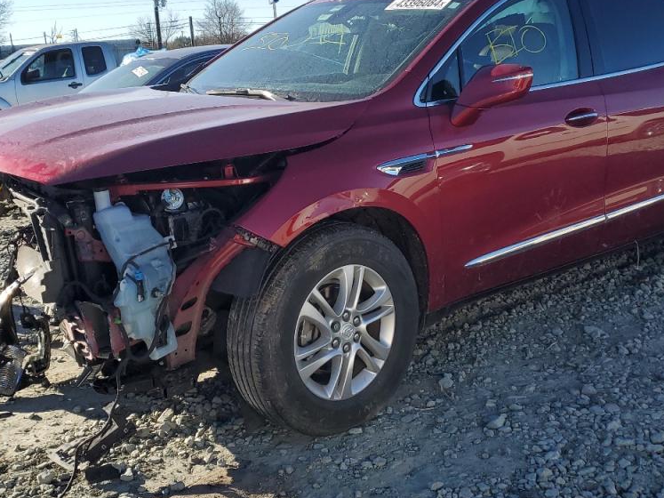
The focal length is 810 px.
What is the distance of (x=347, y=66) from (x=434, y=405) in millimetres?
1636

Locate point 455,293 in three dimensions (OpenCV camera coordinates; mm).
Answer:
(581, 204, 3806)

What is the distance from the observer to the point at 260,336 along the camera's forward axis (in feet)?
10.3

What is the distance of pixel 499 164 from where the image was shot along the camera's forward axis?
3722mm

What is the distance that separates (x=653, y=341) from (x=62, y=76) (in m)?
13.6

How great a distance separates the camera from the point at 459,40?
370cm

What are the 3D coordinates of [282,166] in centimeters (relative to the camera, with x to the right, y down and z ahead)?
(-20, -33, 325)

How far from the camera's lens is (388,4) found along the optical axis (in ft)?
13.7

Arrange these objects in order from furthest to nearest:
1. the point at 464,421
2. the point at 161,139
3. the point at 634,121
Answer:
the point at 634,121 > the point at 464,421 > the point at 161,139

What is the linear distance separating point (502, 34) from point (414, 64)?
580 millimetres

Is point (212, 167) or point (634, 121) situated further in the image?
point (634, 121)

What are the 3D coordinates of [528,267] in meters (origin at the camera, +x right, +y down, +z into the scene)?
(0.99, 0.09, 4.06)

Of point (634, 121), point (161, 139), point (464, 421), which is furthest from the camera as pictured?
point (634, 121)

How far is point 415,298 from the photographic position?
141 inches

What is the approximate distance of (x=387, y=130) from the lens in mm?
3421

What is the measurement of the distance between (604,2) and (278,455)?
9.66 feet

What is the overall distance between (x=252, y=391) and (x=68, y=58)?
542 inches

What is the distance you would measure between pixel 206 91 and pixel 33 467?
6.42ft

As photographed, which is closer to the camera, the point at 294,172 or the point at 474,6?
the point at 294,172

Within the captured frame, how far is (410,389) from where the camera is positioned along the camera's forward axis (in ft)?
12.7

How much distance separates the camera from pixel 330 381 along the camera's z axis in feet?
11.2

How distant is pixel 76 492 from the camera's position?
3223 mm

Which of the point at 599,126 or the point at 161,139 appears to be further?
the point at 599,126
